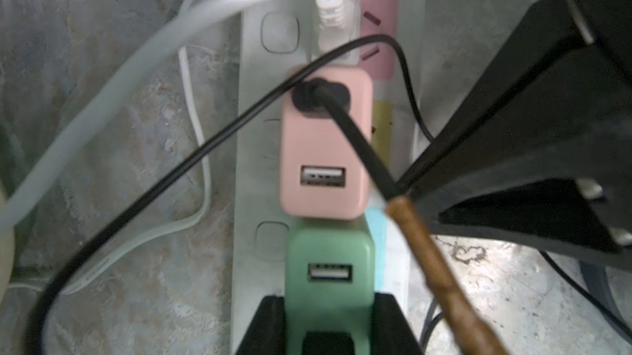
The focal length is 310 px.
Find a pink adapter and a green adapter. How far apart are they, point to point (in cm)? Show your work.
Pink adapter: pixel (322, 173), depth ≈ 8.4 cm
Green adapter: pixel (331, 247), depth ≈ 7.8 cm
Gap in the image plane ≈ 1.7 cm
Depth gap = 8.4 - 7.8 = 0.6 cm
Straight-line distance = √(gap in the image plane² + depth gap²) = √(1.7² + 0.6²) = 1.8 cm
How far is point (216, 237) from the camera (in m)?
0.164
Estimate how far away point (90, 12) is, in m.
0.164
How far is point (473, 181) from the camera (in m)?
0.087
